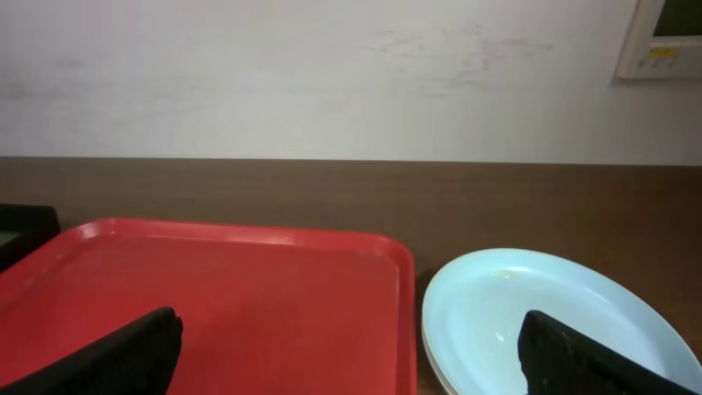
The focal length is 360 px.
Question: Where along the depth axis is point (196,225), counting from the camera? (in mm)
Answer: Maybe 417mm.

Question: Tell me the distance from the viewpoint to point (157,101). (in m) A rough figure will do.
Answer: Approximately 0.62m.

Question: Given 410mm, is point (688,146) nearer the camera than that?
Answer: no

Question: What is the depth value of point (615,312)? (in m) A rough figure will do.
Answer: The camera is 0.29m from point (615,312).

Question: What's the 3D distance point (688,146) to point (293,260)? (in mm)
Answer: Best guess: 641mm.

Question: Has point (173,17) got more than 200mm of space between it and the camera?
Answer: yes

